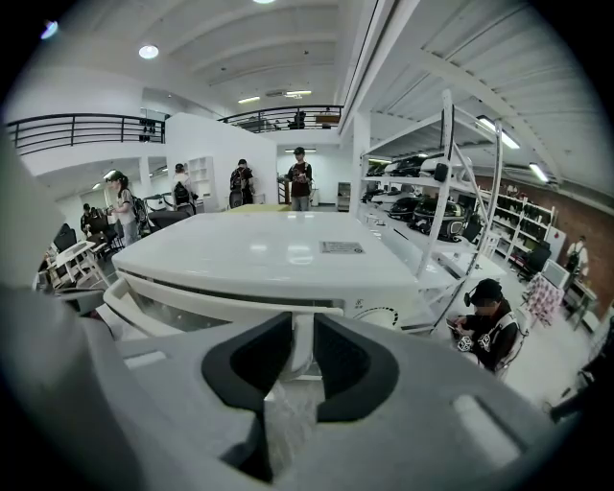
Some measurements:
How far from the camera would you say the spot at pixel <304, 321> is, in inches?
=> 4.0 inches
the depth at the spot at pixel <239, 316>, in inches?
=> 4.3 inches
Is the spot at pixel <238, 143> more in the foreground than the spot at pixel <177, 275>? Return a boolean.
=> False
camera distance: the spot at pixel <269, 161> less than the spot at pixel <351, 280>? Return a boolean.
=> False
